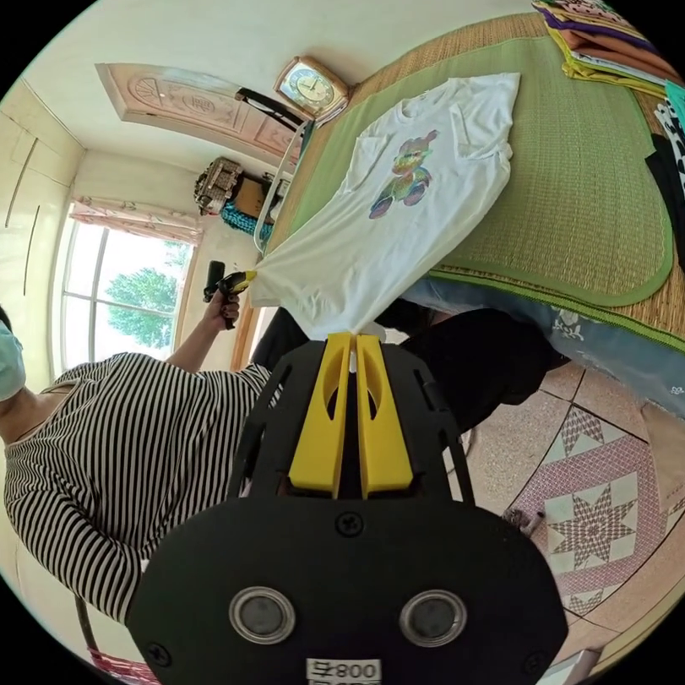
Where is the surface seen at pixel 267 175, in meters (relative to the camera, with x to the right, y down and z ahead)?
(-0.994, -2.188, 2.589)

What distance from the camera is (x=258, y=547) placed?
0.04 metres

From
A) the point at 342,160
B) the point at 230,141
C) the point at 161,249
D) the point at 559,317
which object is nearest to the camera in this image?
the point at 559,317

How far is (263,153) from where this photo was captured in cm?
219.9

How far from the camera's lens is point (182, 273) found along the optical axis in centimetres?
325.2

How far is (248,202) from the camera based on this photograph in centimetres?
270.6

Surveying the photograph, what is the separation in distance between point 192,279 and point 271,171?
2.06 meters

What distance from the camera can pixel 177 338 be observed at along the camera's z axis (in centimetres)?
347.6

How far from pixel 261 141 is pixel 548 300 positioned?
9.833 feet

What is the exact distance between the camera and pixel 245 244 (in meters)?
3.52

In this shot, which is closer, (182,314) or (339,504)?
(339,504)

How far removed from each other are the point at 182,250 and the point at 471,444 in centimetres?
426.9

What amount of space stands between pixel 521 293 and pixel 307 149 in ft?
5.81

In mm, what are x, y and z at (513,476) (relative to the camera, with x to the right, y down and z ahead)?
(729, 575, 763)

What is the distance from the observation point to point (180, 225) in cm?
285.3

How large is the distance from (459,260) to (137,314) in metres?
4.56

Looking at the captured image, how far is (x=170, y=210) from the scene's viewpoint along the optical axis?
2707 millimetres

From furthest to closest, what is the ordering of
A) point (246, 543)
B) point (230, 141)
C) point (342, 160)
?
point (230, 141) → point (342, 160) → point (246, 543)

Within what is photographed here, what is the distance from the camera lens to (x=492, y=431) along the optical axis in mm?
885

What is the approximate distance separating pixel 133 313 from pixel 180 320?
0.87 meters

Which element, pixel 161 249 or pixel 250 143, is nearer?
pixel 250 143

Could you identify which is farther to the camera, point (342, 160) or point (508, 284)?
point (342, 160)

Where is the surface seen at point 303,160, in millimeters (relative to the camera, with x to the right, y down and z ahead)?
(-276, -1270, 1365)
